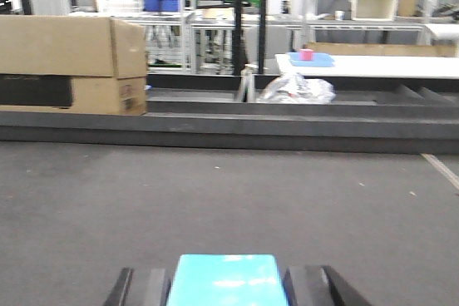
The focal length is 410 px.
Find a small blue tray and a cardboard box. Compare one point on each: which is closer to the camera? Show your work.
Small blue tray: at (322, 60), depth ≈ 212.7 cm
Cardboard box: at (76, 95), depth ≈ 98.3 cm
Compare the depths: 98.3 < 212.7
Closer: cardboard box
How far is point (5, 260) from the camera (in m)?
0.605
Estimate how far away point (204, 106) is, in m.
1.216
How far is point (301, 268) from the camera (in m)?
0.105
